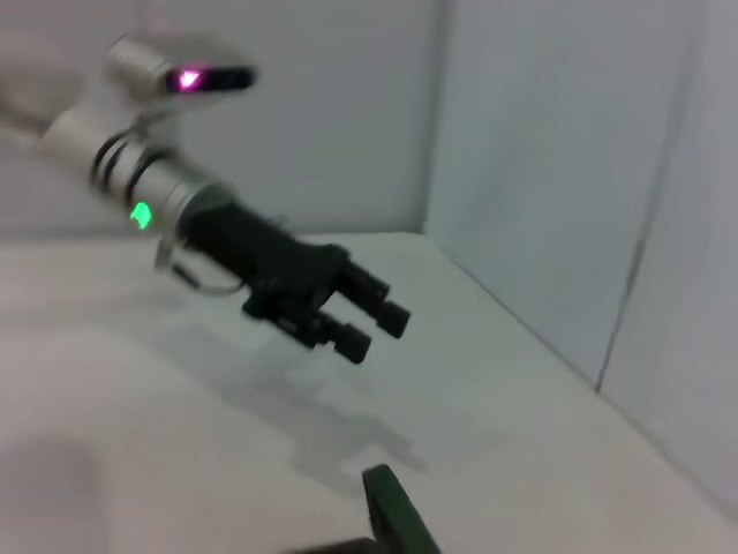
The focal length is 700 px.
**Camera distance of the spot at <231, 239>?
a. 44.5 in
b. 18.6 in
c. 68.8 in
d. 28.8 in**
b.

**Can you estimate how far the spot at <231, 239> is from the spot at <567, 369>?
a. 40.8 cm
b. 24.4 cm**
a.

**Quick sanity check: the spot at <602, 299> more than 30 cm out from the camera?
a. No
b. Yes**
b.

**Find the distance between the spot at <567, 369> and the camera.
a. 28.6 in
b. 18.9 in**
a.

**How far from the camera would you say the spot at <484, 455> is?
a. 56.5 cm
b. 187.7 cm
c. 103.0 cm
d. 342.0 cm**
a.

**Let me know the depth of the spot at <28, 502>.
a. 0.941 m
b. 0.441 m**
b.

